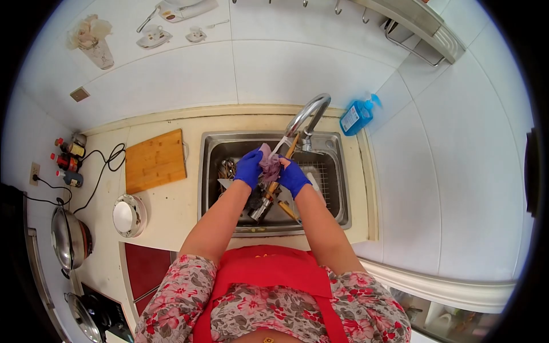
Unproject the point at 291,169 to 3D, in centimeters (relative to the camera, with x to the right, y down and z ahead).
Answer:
(6.2, -1.0, 49.5)

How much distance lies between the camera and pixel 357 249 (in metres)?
0.67

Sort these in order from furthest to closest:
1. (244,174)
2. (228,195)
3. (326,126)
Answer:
1. (326,126)
2. (244,174)
3. (228,195)

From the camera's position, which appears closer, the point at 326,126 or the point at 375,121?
the point at 375,121

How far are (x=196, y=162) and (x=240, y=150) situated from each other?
0.22 meters

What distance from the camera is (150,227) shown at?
1.987 ft

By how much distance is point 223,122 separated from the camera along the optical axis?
0.72m

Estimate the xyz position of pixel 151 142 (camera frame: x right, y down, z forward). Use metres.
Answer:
(-0.529, -0.137, 0.651)

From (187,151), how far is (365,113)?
774 mm

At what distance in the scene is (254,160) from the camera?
0.48m

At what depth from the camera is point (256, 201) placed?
75.3 cm

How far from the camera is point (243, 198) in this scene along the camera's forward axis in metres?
0.43

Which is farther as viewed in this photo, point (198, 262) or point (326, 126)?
point (326, 126)

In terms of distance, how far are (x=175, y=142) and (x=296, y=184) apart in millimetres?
548

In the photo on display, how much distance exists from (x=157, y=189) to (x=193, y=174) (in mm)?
179

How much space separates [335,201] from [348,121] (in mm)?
358

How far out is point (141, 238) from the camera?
1.953 ft

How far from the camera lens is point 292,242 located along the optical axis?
23.42 inches

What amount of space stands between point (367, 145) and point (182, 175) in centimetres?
80.9

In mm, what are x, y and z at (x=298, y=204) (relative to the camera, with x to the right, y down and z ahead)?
(76, 81, 455)

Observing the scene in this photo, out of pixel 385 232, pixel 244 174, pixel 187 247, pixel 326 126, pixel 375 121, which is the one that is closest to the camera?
pixel 187 247

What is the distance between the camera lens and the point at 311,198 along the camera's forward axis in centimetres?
42.7
